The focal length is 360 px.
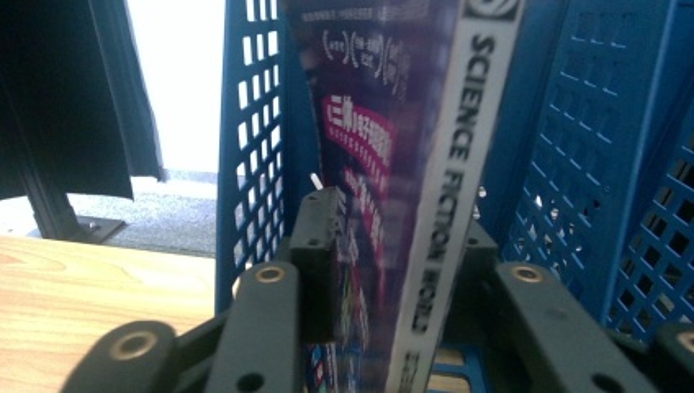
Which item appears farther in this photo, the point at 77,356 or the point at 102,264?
the point at 102,264

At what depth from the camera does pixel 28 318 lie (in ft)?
0.991

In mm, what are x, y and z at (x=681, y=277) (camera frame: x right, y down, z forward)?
(198, 48, 209)

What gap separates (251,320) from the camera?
59 millimetres

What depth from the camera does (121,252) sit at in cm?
38.3

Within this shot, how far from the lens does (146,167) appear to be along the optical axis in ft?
5.538

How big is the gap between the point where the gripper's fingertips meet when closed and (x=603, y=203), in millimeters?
110

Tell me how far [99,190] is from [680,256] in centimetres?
157.9

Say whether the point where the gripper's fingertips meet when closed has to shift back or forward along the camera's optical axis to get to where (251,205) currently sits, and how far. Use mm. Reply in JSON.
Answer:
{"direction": "forward", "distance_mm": 81}

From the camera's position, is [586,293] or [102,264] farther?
[102,264]

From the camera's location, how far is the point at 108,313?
12.24 inches

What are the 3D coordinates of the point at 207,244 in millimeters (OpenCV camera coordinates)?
(-534, 187, 1364)

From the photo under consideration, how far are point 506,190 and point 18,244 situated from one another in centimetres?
49.5

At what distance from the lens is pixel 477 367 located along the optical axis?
0.905 ft

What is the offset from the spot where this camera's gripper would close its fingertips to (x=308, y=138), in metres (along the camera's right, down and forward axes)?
(-0.034, -0.045, 0.127)

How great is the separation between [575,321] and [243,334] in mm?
54

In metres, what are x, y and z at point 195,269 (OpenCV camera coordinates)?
(-0.156, 0.076, 0.367)

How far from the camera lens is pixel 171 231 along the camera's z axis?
1.429m

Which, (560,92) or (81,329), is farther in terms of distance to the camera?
(81,329)

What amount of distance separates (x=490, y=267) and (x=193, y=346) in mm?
62

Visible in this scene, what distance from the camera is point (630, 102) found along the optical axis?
5.53 inches

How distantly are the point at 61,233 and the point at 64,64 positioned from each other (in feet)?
2.035

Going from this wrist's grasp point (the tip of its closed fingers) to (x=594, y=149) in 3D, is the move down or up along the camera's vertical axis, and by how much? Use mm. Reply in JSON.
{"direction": "up", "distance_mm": 28}

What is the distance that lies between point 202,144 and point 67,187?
1.876 feet

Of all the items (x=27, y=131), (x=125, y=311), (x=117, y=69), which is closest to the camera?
(x=125, y=311)

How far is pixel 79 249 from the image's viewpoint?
0.386 meters

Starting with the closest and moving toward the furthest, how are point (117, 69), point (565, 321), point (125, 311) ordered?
1. point (565, 321)
2. point (125, 311)
3. point (117, 69)
